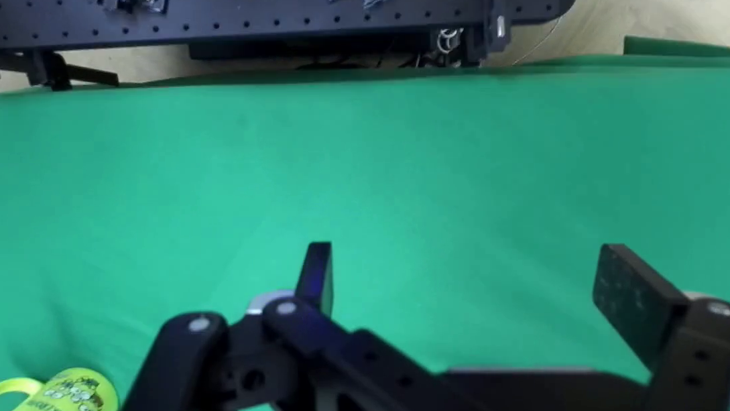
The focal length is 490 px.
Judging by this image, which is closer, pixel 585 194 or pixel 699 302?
pixel 699 302

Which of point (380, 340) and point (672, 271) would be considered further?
point (672, 271)

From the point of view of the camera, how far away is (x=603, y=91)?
1.674 ft

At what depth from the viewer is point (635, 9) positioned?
3.995 feet

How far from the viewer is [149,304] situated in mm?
562

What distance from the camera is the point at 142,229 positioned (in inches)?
21.47

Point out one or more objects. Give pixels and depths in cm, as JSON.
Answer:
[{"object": "black perforated base plate", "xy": [245, 6], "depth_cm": 49.7}]

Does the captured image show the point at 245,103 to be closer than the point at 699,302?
No

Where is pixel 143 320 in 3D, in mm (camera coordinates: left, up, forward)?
(252, -131, 566)

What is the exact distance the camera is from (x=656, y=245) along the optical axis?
1.777 ft

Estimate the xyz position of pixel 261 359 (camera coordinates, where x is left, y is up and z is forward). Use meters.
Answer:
(0.023, -0.035, 0.113)

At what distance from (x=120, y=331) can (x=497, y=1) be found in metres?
0.538

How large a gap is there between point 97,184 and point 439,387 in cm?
54.8

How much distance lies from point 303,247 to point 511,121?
0.861 ft

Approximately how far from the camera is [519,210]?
1.759 ft

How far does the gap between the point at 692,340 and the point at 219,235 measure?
0.504m

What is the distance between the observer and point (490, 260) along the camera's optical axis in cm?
54.7

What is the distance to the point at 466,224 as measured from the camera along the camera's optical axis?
540mm
